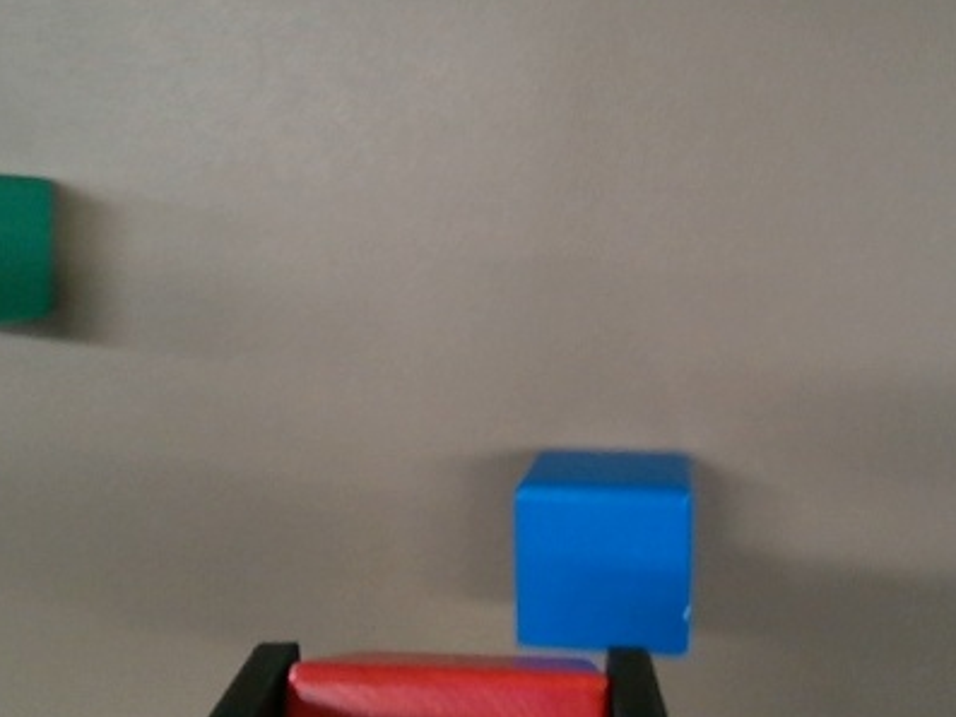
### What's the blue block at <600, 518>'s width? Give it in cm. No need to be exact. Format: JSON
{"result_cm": 5}

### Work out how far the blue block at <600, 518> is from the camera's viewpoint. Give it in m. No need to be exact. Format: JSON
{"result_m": 0.26}

